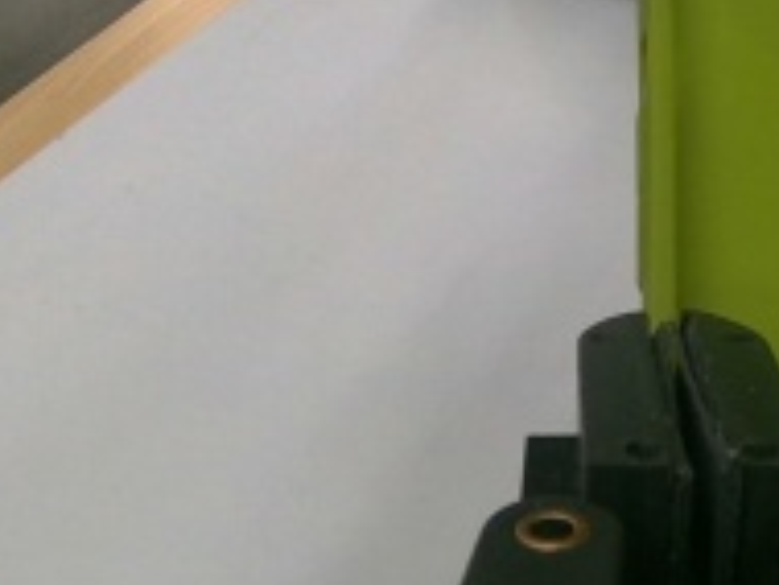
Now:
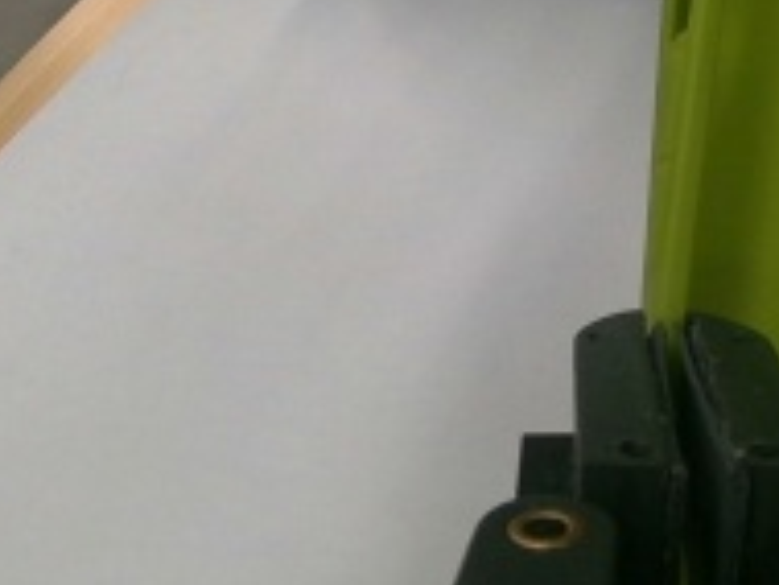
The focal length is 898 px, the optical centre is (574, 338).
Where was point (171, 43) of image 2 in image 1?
[300, 12]
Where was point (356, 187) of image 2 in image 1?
[479, 189]
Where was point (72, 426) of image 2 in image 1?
[162, 377]
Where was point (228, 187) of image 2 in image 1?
[347, 166]
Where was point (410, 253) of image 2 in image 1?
[528, 264]
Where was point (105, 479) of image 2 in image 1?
[191, 437]
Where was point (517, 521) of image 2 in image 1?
on the gripper
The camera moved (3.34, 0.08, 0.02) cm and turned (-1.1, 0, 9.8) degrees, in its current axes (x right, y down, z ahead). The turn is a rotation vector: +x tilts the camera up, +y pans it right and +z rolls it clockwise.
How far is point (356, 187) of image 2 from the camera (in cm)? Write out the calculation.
Match in image 1: (479, 189)
Lens distortion: small
Without the rotation = (479, 189) rotated by (1.1, 0, -9.8) degrees = (453, 190)
Disparity in x = 453 - 356 = 97 px
Pixels from centre = 453 - 574 = -121 px
Depth = (focal length * move right - pixels from centre * move ahead) / disparity = (898 * 3.34 - (-121) * 0.02) / 97 = (2999.32 - (-2.42)) / 97 = 3001.74 / 97 = 30.9 cm
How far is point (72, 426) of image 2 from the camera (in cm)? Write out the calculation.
Match in image 1: (162, 377)
Lens distortion: small
Without the rotation = (162, 377) rotated by (1.1, 0, -9.8) degrees = (174, 429)
Disparity in x = 174 - 72 = 102 px
Pixels from centre = 174 - 574 = -400 px
Depth = (focal length * move right - pixels from centre * move ahead) / disparity = (898 * 3.34 - (-400) * 0.02) / 102 = (2999.32 - (-8)) / 102 = 3007.32 / 102 = 29.5 cm
